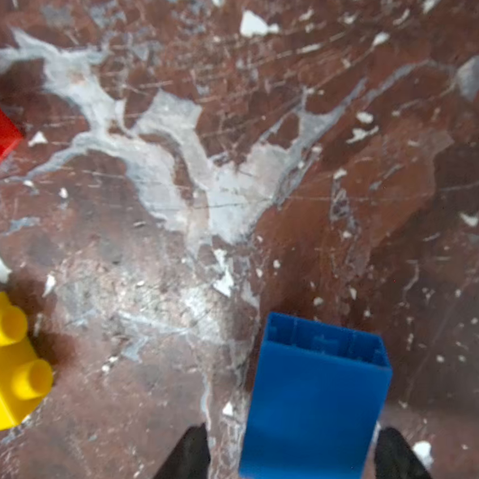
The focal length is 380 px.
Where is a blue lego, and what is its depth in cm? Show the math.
Location: (325, 368)
Edges: (252, 395), (375, 422)
Apparent span = √((375 − 252)² + (422 − 395)²) = 126 px
Physical span ≈ 3.1 cm
Depth = focal length × physical span / apparent span = 380 × 3.1 / 126 = 9.3 cm
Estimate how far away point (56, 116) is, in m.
0.10
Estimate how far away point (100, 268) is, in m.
0.11
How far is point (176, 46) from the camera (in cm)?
9.0
